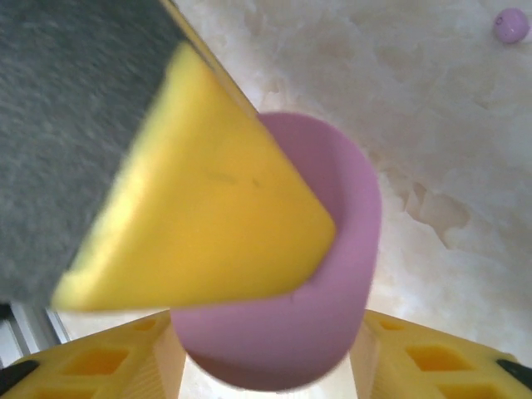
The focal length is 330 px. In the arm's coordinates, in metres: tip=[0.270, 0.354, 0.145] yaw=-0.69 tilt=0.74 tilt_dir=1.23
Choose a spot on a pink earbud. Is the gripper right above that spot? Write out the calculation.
Pink earbud: pixel (510, 25)
Going straight down, the gripper lands at: (268, 326)
Gap right in the image: about 0.126 m
Gap up in the image: about 0.168 m
Image right, in the arm's axes = (cos(yaw), sin(yaw)) = (cos(-0.69), sin(-0.69)) = (0.771, -0.637)
Image up, in the arm's axes = (-sin(yaw), cos(yaw)) = (0.637, 0.771)
Move = gap right * image right + gap up * image up = 0.126 * (0.771, -0.637) + 0.168 * (0.637, 0.771) = (0.204, 0.049) m
New position = tip + move = (0.270, 0.354) + (0.204, 0.049) = (0.474, 0.403) m
Length of the move = sqrt(0.204^2 + 0.049^2) = 0.210 m
Lined up (within 0.02 m)? 0.210 >= 0.02, so no
